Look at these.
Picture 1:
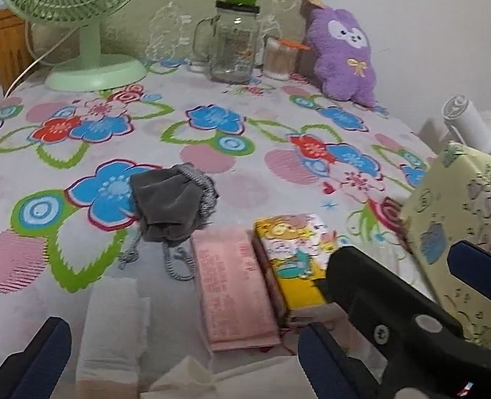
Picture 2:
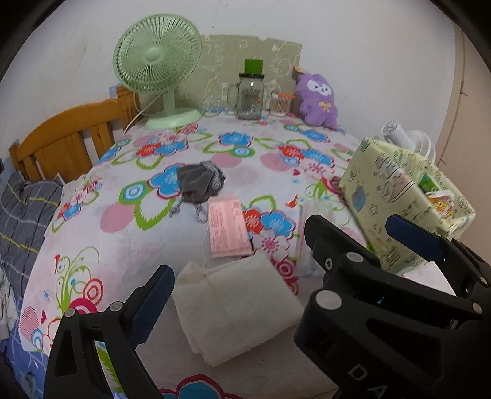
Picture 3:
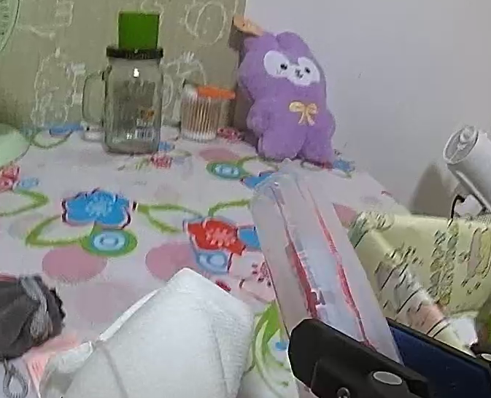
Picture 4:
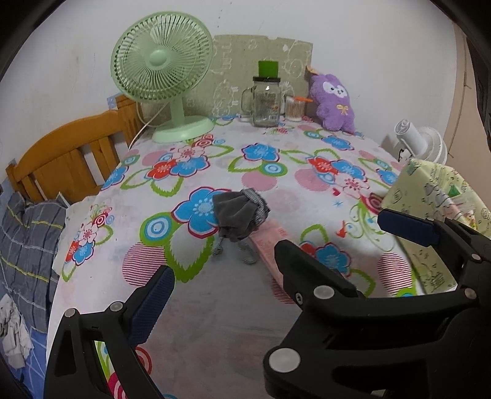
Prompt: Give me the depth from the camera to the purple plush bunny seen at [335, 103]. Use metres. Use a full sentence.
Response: From where the picture was taken, the purple plush bunny seen at [335, 103] is about 0.44 metres away.

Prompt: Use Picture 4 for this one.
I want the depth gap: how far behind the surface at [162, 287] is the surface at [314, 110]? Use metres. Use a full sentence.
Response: Compared with the surface at [162, 287], the surface at [314, 110] is farther from the lens by 0.43 metres.

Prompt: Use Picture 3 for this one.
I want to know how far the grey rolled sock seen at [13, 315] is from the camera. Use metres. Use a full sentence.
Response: The camera's distance to the grey rolled sock seen at [13, 315] comes out to 0.23 metres.

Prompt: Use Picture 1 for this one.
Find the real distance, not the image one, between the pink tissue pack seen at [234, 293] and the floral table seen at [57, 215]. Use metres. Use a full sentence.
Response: As the crow flies, the pink tissue pack seen at [234, 293] to the floral table seen at [57, 215] is 0.15 metres.

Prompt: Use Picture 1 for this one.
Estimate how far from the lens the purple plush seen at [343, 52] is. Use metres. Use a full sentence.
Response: The scene depth at the purple plush seen at [343, 52] is 0.53 metres.

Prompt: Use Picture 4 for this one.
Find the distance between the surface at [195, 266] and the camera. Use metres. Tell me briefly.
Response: The surface at [195, 266] sits 0.18 metres from the camera.

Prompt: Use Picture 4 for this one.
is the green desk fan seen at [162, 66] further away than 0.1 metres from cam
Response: Yes.

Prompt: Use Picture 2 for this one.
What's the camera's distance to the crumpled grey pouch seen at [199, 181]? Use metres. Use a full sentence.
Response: From the lens, the crumpled grey pouch seen at [199, 181] is about 0.22 metres away.

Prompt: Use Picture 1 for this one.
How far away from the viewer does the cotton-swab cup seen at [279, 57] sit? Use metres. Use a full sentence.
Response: From the look of it, the cotton-swab cup seen at [279, 57] is 0.56 metres from the camera.

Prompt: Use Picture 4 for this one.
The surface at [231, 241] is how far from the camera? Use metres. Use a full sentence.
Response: From where the picture was taken, the surface at [231, 241] is about 0.20 metres away.

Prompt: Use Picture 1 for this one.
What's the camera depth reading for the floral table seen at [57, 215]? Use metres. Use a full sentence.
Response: The floral table seen at [57, 215] is at a depth of 0.21 metres.

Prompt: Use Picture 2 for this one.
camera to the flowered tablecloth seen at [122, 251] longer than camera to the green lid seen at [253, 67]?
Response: No.

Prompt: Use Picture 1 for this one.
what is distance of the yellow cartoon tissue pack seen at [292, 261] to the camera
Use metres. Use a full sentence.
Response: The yellow cartoon tissue pack seen at [292, 261] sits 0.19 metres from the camera.

